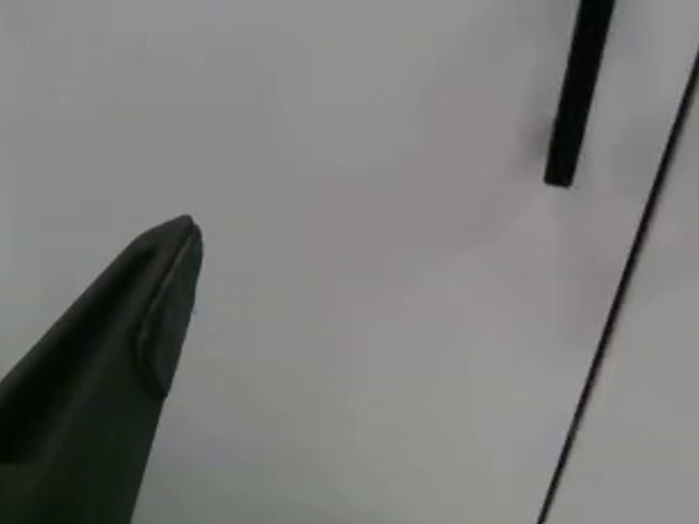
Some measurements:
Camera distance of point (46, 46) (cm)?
32.0 cm
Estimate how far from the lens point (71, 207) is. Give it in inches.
14.9 in
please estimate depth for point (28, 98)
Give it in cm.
34.1 cm
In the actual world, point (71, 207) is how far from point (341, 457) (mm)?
207 mm
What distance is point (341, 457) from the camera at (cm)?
45.2 cm
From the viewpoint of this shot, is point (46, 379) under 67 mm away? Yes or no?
no
